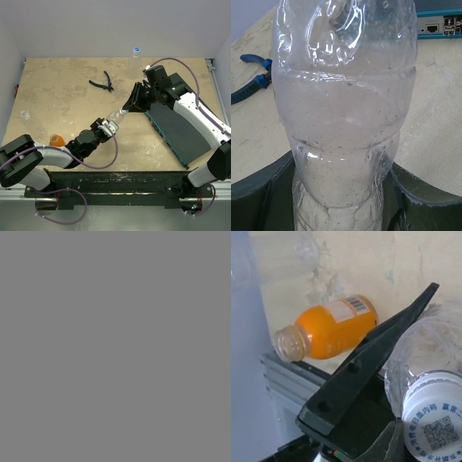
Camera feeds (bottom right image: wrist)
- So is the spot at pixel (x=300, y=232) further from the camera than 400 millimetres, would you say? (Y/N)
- Y.
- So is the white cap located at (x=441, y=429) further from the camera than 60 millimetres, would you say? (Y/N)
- Y.
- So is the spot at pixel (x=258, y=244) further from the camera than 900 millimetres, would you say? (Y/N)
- N.
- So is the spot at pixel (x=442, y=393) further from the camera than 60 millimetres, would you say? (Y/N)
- Y.
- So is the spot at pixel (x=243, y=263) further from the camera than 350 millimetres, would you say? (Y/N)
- Y.
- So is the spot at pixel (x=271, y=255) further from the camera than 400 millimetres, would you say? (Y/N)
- Y.
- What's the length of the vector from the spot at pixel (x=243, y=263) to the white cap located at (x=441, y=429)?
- 416 millimetres.
